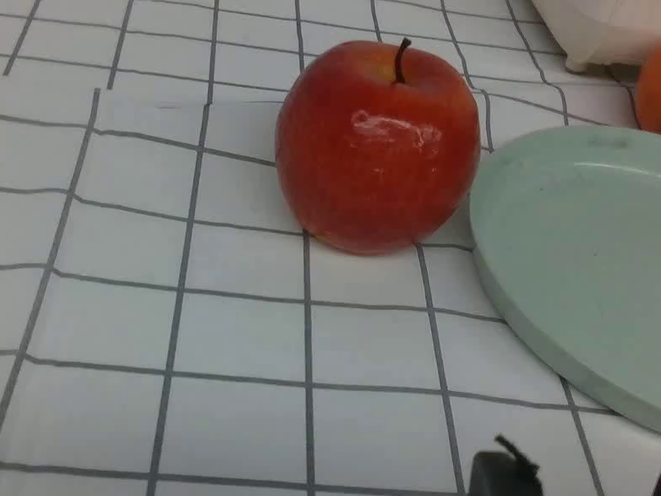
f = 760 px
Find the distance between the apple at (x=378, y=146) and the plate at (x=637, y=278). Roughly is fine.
approximately 13 cm
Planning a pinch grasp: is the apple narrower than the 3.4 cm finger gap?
no
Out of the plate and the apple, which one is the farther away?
the plate
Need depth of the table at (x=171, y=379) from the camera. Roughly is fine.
approximately 25 cm
